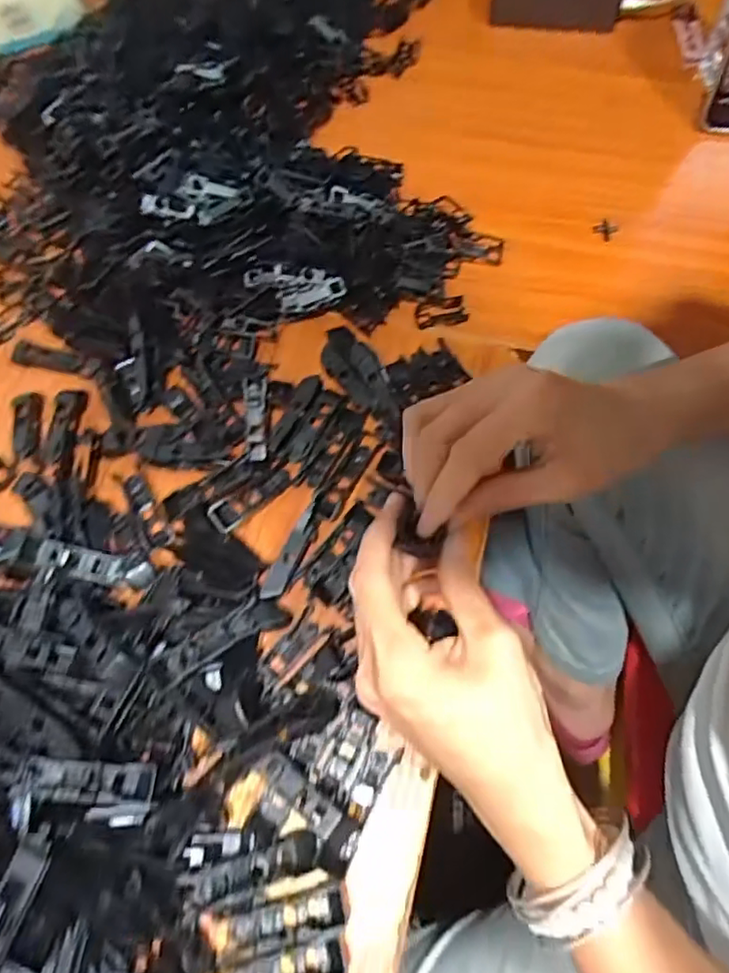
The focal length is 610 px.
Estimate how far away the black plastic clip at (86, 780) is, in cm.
31.2
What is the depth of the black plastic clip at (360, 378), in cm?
43.7
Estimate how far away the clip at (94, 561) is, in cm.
37.8
